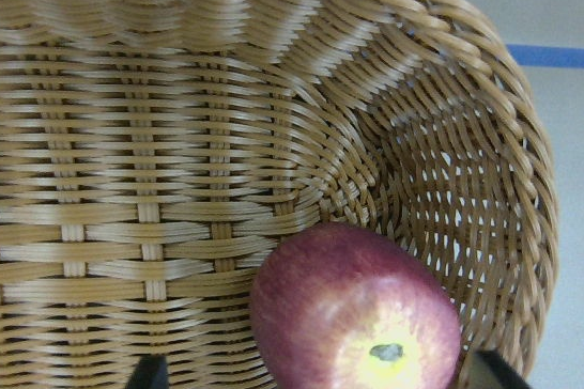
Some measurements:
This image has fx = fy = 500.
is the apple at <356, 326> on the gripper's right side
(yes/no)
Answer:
yes
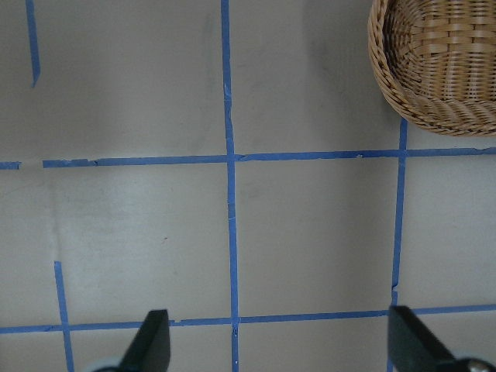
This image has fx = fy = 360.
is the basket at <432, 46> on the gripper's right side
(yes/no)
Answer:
yes
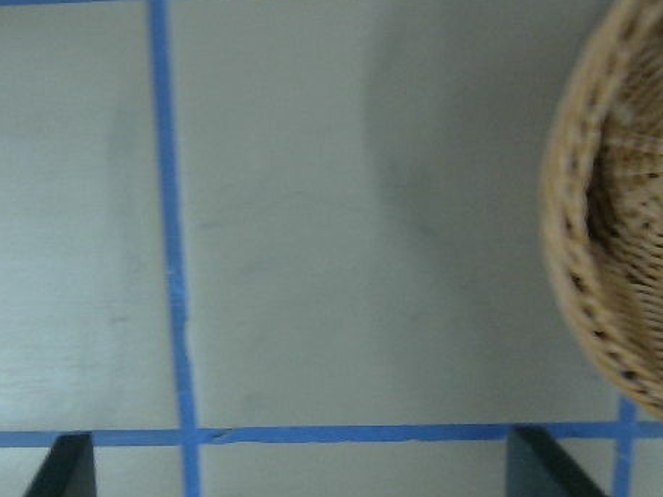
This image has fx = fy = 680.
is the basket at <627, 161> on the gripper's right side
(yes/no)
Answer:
yes
